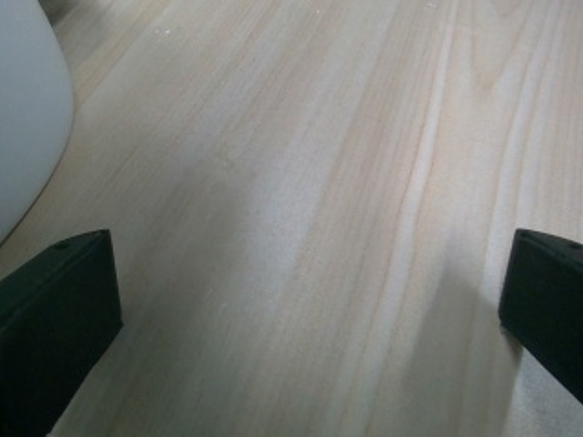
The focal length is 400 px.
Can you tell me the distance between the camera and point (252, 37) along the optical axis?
0.141 metres

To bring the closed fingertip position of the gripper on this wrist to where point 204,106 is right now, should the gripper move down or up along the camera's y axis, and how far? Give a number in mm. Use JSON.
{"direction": "up", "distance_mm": 42}

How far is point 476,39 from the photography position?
0.147 m

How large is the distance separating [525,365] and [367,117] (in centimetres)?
8.0

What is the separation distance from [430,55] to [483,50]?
20mm

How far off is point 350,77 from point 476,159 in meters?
0.048

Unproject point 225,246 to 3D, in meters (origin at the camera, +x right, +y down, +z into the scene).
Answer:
(-0.018, 0.007, 0.103)

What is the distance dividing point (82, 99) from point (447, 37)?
12.9 cm

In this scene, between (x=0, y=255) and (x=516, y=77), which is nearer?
(x=0, y=255)

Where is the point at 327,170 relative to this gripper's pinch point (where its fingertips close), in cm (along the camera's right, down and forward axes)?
(0.6, -2.1, 0.4)

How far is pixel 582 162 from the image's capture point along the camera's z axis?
0.405 feet

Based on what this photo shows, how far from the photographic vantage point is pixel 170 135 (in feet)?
0.389

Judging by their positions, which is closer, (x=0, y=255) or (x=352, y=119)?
(x=0, y=255)

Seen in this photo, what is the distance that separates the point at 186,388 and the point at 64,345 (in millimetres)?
33

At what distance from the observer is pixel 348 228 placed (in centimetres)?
10.8

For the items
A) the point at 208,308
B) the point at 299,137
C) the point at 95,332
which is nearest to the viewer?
the point at 95,332

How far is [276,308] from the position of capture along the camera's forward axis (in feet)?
0.317

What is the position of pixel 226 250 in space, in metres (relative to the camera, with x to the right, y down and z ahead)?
(-0.017, 0.008, 0.103)

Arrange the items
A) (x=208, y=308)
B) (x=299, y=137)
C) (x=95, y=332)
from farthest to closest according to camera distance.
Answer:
(x=299, y=137)
(x=208, y=308)
(x=95, y=332)

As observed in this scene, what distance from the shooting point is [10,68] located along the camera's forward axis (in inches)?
3.33

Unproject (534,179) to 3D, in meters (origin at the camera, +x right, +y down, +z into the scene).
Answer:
(0.071, -0.012, 0.120)

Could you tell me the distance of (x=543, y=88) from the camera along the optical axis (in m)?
0.137

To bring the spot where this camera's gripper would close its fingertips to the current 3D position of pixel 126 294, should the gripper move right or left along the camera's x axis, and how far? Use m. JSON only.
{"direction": "left", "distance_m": 0.045}

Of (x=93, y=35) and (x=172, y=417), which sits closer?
(x=172, y=417)

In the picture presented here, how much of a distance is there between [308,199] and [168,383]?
0.193 ft

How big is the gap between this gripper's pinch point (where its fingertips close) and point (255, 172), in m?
0.025

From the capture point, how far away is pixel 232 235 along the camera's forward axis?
10.5 cm
